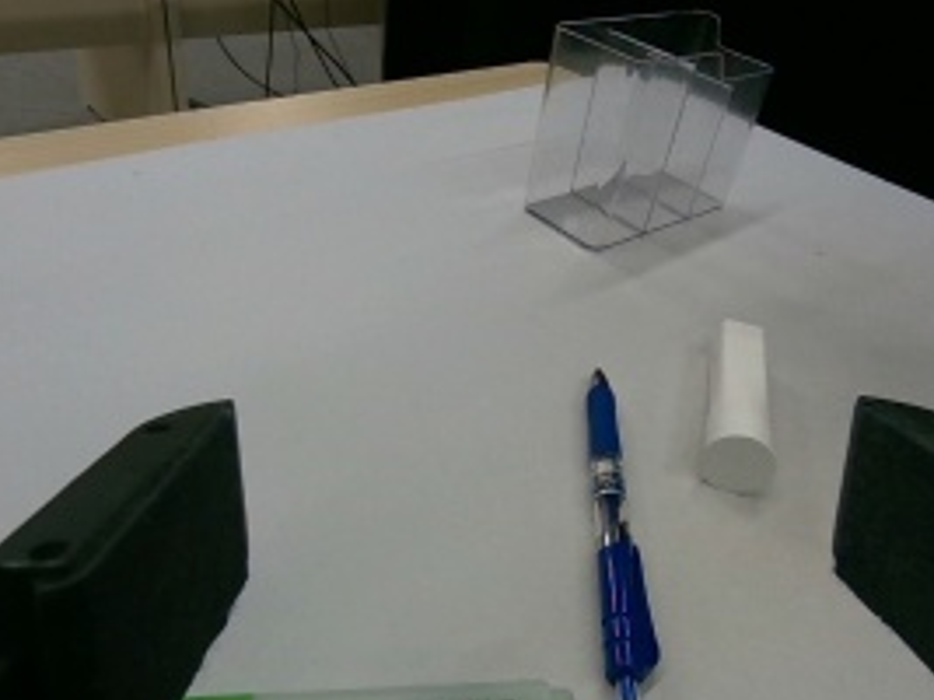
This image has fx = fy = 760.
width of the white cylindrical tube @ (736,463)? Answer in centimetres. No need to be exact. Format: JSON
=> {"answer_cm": 2}
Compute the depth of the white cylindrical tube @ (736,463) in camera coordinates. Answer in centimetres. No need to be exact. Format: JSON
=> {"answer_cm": 27}
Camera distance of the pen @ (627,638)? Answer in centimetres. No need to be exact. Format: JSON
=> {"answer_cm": 22}
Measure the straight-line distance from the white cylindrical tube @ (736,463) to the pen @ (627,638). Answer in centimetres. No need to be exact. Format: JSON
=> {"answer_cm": 9}
